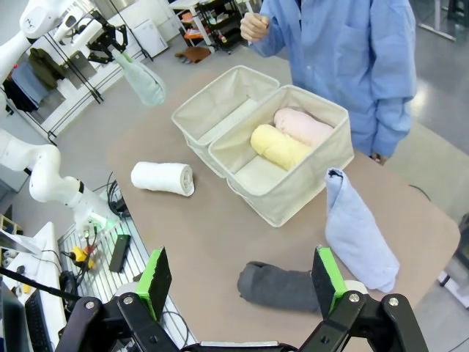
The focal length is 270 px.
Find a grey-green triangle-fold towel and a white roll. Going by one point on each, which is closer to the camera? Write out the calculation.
Grey-green triangle-fold towel: pixel (143, 78), depth ≈ 63.0 cm
White roll: pixel (163, 178), depth ≈ 73.8 cm
Depths: 63.0 < 73.8
Closer: grey-green triangle-fold towel
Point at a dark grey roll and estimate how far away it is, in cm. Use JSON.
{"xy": [278, 286], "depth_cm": 46.2}
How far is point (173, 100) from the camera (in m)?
1.086
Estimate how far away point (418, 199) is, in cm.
50.9
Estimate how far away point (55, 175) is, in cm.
79.2
